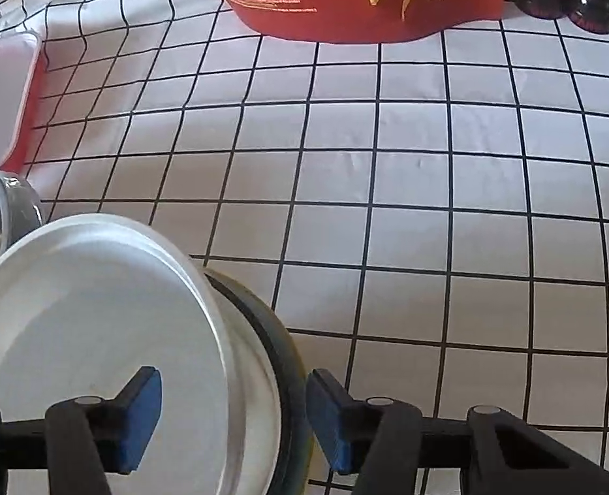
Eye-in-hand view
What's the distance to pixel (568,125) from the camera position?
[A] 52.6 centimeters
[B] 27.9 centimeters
[B] 27.9 centimeters
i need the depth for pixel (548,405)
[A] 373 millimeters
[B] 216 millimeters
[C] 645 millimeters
[B] 216 millimeters
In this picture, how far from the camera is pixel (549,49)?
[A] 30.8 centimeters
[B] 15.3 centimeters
[A] 30.8 centimeters
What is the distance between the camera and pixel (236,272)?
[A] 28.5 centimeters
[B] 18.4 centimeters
[A] 28.5 centimeters
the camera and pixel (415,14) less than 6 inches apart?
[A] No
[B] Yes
[A] No
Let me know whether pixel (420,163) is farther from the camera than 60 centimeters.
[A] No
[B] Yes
[A] No
